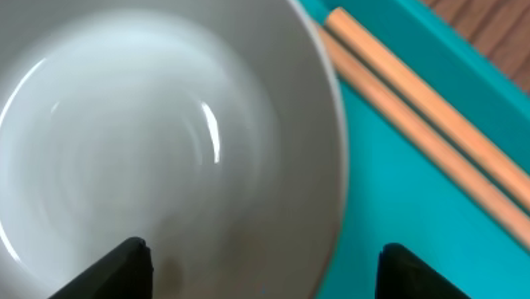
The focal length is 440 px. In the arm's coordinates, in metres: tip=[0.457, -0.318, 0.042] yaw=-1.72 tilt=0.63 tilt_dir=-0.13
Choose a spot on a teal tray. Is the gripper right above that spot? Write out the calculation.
Teal tray: pixel (408, 208)
Spot straight below the gripper: (263, 252)
Error right in the image: about 0.045 m
Error up in the image: about 0.009 m
Image right, in the arm's axes = (cos(yaw), sin(yaw)) = (cos(-1.72), sin(-1.72)) = (-0.149, -0.989)
Image up, in the arm's axes = (-sin(yaw), cos(yaw)) = (0.989, -0.149)
Move = error right * image right + error up * image up = 0.045 * (-0.149, -0.989) + 0.009 * (0.989, -0.149) = (0.002, -0.046) m
Target = tip + move = (0.457, -0.318) + (0.002, -0.046) = (0.459, -0.364) m
Length of the move = sqrt(0.002^2 + (-0.046)^2) = 0.046 m
Lined up (within 0.02 m)? 0.046 >= 0.02, so no
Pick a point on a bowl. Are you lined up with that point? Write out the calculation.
Bowl: pixel (87, 93)
Spot straight below the gripper: (263, 252)
Error right in the image: about -0.054 m
Error up in the image: about 0.043 m
Image right, in the arm's axes = (cos(yaw), sin(yaw)) = (cos(-1.72), sin(-1.72)) = (-0.149, -0.989)
Image up, in the arm's axes = (-sin(yaw), cos(yaw)) = (0.989, -0.149)
Move = error right * image right + error up * image up = -0.054 * (-0.149, -0.989) + 0.043 * (0.989, -0.149) = (0.051, 0.047) m
Target = tip + move = (0.457, -0.318) + (0.051, 0.047) = (0.508, -0.271) m
Length of the move = sqrt(0.051^2 + 0.047^2) = 0.069 m
Lined up (within 0.02 m)? 0.069 >= 0.02, so no
